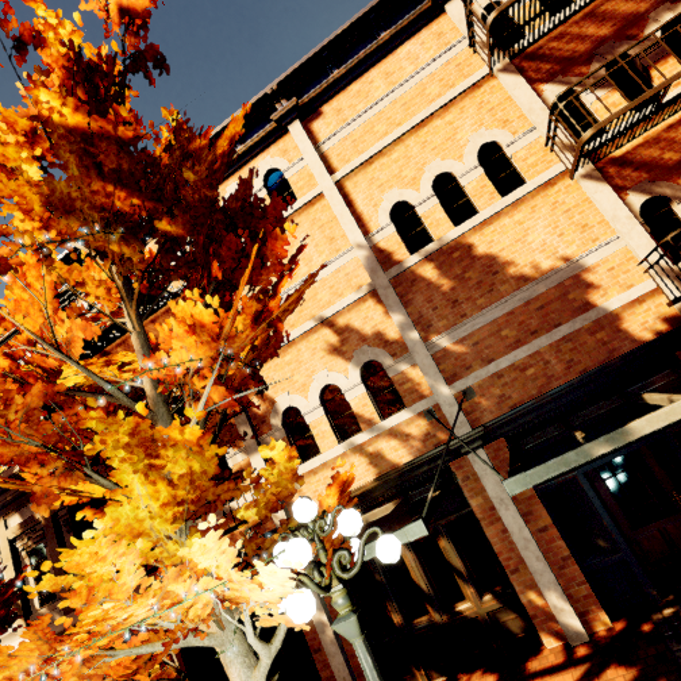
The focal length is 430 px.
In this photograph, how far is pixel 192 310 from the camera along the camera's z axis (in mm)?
4276

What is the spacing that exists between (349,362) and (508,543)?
4168 millimetres

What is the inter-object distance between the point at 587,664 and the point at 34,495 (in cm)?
734

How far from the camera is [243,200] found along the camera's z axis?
639 cm

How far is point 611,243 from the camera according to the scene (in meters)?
7.06

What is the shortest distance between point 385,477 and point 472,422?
6.09 ft

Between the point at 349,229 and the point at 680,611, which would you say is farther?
the point at 349,229

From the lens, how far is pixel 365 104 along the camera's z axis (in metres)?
9.05

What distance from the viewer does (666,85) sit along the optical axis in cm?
577

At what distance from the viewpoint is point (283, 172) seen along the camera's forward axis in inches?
379

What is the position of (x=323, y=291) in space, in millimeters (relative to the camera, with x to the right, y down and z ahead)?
(-344, -1049, 8985)

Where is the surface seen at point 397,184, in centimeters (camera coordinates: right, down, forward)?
(117, -318, 860)

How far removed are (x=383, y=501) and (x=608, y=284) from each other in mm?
5518

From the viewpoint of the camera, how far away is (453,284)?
26.2 feet

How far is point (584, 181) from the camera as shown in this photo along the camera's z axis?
282 inches

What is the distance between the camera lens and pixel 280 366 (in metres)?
9.19

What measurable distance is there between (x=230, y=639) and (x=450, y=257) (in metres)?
6.63

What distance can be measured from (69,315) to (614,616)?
890 cm

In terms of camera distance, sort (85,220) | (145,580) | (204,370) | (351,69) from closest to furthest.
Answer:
(145,580), (204,370), (85,220), (351,69)

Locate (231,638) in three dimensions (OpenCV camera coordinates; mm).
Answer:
(-1128, 3092, 4666)

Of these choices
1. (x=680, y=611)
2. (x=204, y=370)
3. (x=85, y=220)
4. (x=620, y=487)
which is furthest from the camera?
(x=620, y=487)

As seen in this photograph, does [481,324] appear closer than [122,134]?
No

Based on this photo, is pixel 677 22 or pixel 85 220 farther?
pixel 677 22
